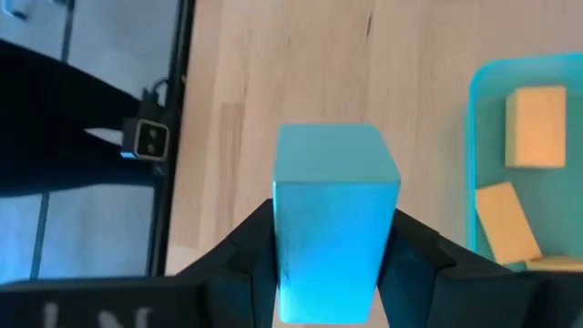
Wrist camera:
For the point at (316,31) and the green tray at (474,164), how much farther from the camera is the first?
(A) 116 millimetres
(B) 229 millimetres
A
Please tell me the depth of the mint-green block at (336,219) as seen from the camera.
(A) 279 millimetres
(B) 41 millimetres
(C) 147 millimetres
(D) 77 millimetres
D
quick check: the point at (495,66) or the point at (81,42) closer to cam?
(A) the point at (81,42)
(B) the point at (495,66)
B
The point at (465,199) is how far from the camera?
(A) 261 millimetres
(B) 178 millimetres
A
